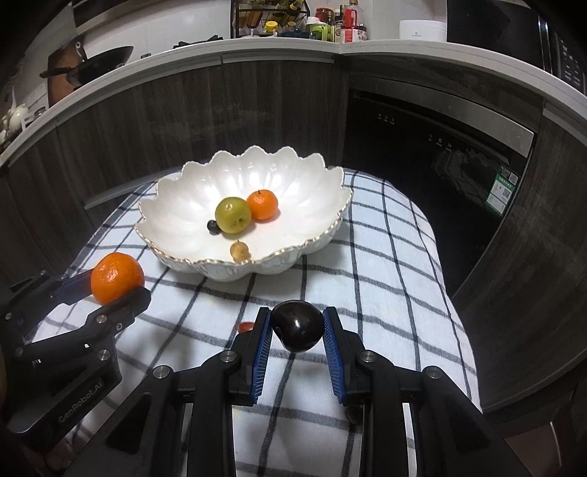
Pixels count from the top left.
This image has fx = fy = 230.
1. What depth would a depth sensor at the camera report for pixel (113,309)? Use a full sentence.
Pixel (113,309) sits 9.7 centimeters from the camera.
2. What depth would a depth sensor at the camera report for pixel (423,86)? Use a full sentence.
Pixel (423,86) sits 34.4 centimeters from the camera.
3. What depth would a depth sensor at the camera report for pixel (223,186)? Use a full sentence.
Pixel (223,186) sits 37.1 centimeters from the camera.
4. What depth would a depth sensor at the camera report for pixel (123,234)? Use a full sentence.
Pixel (123,234) sits 30.5 centimeters from the camera.
5. What depth would a depth sensor at the camera report for pixel (225,330)? Use a full sentence.
Pixel (225,330) sits 20.4 centimeters from the camera.
